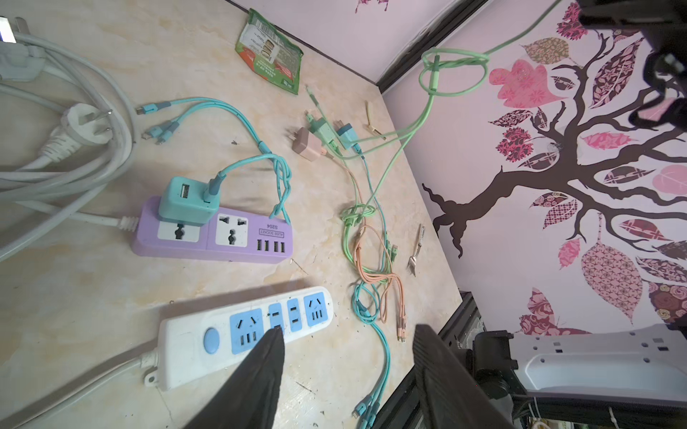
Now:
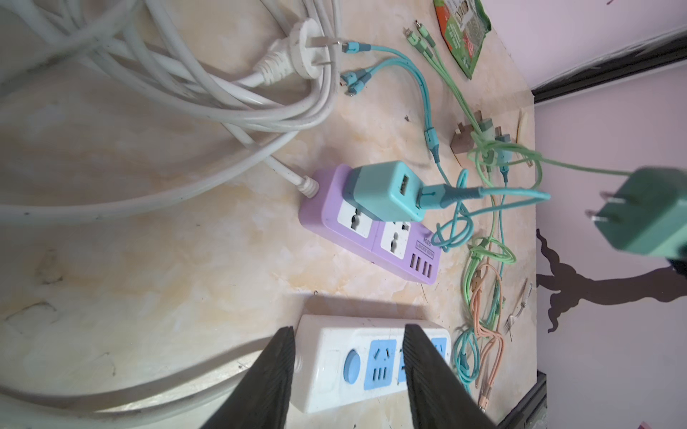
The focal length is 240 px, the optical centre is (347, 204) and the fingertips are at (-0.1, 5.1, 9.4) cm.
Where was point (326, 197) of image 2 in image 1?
[139, 224]
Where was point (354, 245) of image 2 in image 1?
[186, 251]
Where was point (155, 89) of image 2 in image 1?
out of view
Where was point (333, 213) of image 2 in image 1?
[150, 233]
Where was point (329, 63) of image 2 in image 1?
[109, 128]
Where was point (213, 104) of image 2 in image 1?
out of view
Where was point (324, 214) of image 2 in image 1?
[140, 237]
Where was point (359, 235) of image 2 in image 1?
[188, 242]
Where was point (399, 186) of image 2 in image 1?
[180, 193]
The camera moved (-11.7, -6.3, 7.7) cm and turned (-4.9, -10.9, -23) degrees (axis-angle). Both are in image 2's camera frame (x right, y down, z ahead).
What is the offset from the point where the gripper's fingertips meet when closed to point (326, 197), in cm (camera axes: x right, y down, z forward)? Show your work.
Match in image 1: (139, 224)
Lens distortion: small
With the camera's turn undone = (139, 224) rotated by (4.9, 10.9, 23) degrees = (217, 138)
Parallax in x = 217 − 326 = -109 px
Pixels from centre = 217 − 347 = -130 px
Depth = (focal length × move right − pixels from centre × move ahead) / parallax = (240 × (-11.7) − (-130) × 7.7) / (-109) = (-2808 − (-1001)) / (-109) = -1807 / (-109) = 16.6 cm
Right of the camera = (x − centre x) × depth / focal length = (326 − 347) × 16.6 / 240 = -1.5 cm
Down from the camera = (y − centre y) × depth / focal length = (197 − 204) × 16.6 / 240 = -0.5 cm
Offset = (right, down, depth) − fingertips = (-1.5, -0.5, 16.6) − (-0.1, 5.1, 9.4) = (-1.4, -5.6, 7.2) cm
Between the fingers? no
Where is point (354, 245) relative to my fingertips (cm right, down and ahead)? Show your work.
Match in image 1: (186, 251)
Lens distortion: small
With the camera's turn undone = (186, 251) rotated by (4.9, 10.9, 23) degrees = (244, 176)
Parallax in x = 244 − 354 = -110 px
Pixels from centre = 244 − 347 = -103 px
Depth = (focal length × move right − pixels from centre × move ahead) / parallax = (240 × (-11.7) − (-103) × 7.7) / (-110) = (-2808 − (-793.1)) / (-110) = -2014.9 / (-110) = 18.3 cm
Right of the camera ≈ 0.6 cm
Down from the camera ≈ 2.9 cm
Offset = (right, down, depth) − fingertips = (0.6, 2.9, 18.3) − (-0.1, 5.1, 9.4) = (0.7, -2.2, 8.9) cm
Between the fingers? no
